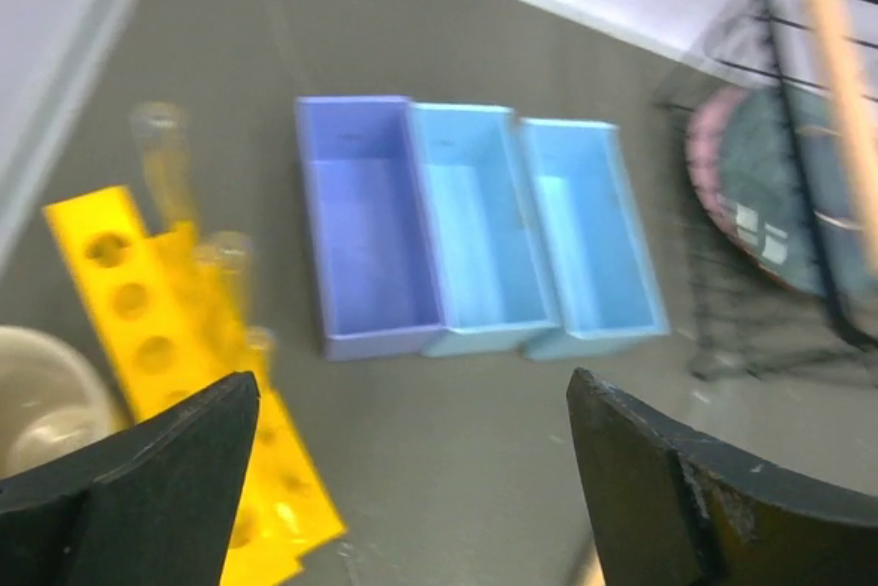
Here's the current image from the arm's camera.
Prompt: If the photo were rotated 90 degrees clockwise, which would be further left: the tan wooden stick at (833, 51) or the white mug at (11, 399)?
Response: the white mug

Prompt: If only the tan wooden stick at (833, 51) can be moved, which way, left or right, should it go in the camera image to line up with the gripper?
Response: left

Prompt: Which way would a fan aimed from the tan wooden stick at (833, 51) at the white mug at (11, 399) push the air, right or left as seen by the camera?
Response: left

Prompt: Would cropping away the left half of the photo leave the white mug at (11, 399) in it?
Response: no

